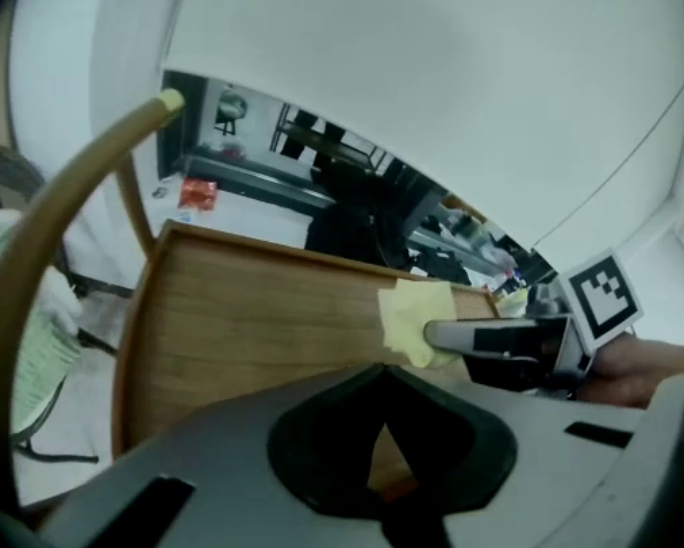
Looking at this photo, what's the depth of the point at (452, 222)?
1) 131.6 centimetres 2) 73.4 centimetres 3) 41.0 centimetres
1
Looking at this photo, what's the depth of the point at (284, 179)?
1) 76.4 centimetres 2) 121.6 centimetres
1
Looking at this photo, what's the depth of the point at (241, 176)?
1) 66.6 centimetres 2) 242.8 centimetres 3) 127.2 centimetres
1
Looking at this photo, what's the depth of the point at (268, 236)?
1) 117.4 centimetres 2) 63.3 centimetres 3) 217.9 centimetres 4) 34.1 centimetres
2
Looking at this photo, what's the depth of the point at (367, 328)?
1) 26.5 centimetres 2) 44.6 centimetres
1
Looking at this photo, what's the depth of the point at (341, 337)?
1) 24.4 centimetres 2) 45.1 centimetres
1
